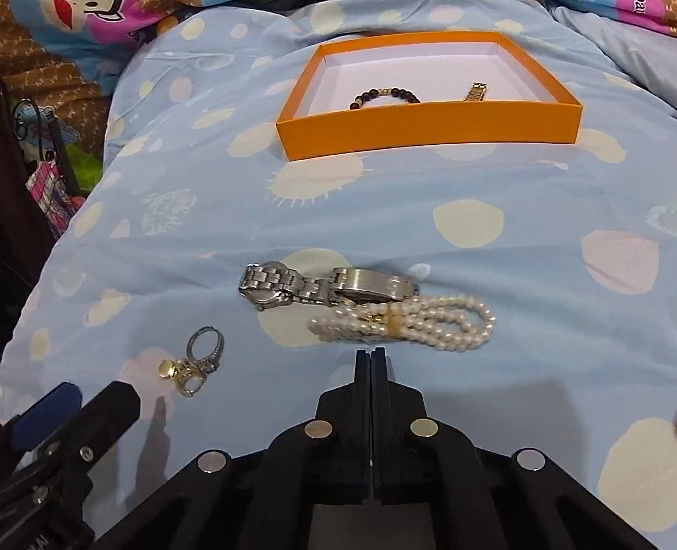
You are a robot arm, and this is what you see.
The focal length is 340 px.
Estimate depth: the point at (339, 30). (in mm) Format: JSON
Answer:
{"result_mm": 338}
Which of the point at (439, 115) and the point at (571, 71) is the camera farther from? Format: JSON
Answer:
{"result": "point at (571, 71)"}
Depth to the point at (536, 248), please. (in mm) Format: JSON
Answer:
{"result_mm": 135}
